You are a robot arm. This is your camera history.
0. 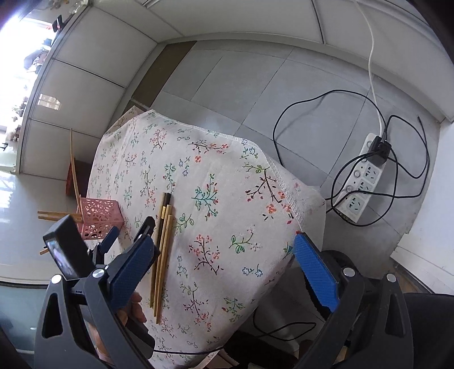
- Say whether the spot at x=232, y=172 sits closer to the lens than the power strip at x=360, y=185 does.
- Yes
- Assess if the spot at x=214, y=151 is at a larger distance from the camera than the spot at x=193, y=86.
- No
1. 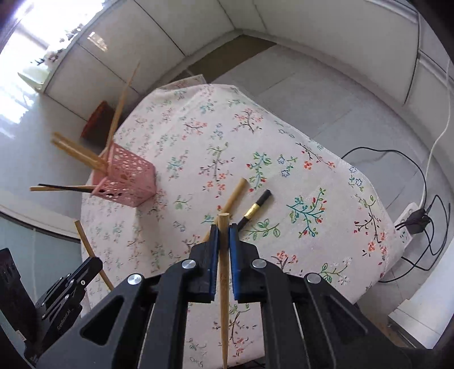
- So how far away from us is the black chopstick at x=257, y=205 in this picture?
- 199 mm
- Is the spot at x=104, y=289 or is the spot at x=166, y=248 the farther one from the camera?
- The spot at x=104, y=289
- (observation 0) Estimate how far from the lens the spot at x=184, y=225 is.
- 240 mm
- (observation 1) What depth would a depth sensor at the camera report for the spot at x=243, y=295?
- 66 mm
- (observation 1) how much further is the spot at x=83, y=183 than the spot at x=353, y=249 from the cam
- 551 mm
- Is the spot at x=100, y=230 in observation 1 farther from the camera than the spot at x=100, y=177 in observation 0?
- No
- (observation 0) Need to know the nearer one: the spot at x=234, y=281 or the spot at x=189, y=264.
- The spot at x=234, y=281
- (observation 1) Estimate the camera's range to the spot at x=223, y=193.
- 230 mm
